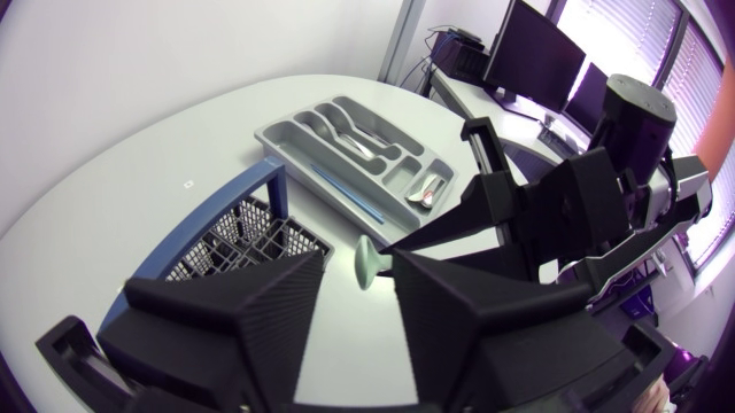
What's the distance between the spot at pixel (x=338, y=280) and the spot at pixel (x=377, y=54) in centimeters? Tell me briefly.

Roughly 112 centimetres.

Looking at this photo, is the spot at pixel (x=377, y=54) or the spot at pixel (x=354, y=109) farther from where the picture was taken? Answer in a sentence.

I'd go with the spot at pixel (x=377, y=54).

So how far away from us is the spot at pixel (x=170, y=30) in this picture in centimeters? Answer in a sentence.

That's 39 centimetres.

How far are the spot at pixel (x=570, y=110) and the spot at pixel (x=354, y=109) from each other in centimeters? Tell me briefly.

157 centimetres or so.

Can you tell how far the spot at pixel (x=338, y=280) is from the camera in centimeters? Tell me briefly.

Around 37 centimetres.

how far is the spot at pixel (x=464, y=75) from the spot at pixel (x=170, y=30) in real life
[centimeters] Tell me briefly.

Best guess: 127 centimetres.

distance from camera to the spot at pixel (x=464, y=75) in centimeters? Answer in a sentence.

The spot at pixel (x=464, y=75) sits about 117 centimetres away.

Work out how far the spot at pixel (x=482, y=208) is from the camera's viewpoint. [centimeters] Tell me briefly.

Close to 13 centimetres.

